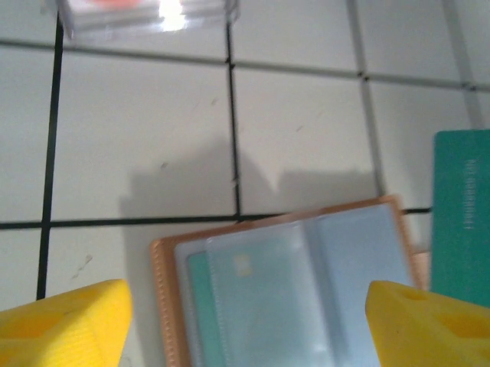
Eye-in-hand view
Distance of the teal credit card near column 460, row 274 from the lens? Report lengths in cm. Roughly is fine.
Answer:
About 11 cm
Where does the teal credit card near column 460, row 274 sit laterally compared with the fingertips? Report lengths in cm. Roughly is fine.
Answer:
8 cm to the right
